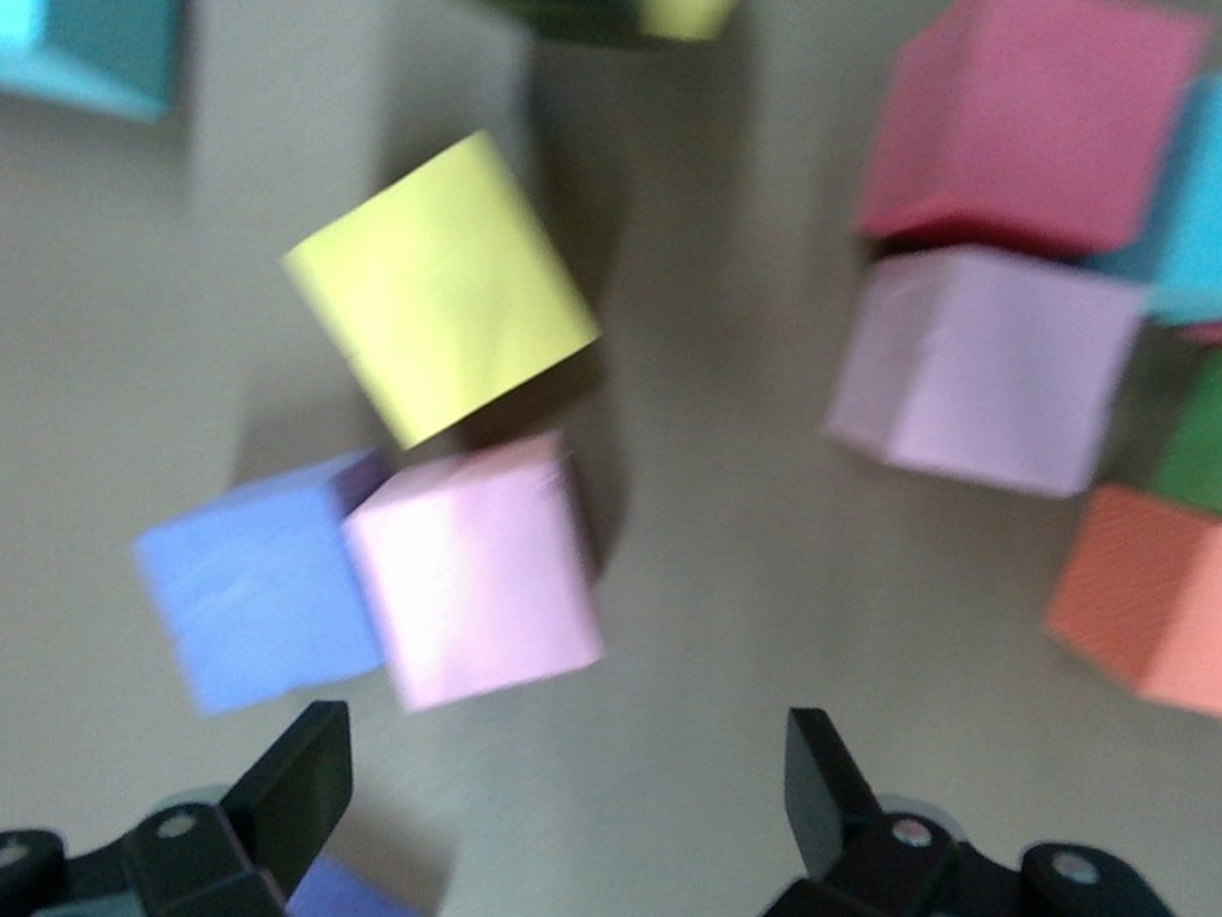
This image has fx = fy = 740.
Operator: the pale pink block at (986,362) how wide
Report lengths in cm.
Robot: It's about 8.0 cm across.
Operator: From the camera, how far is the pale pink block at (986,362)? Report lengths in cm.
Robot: 21.1 cm from the camera.
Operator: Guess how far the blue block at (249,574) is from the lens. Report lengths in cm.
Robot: Estimated at 21.4 cm.
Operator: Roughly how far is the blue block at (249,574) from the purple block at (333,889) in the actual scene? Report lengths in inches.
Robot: Around 6.4 in.
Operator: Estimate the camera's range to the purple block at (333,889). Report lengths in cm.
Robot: About 29.7 cm from the camera.
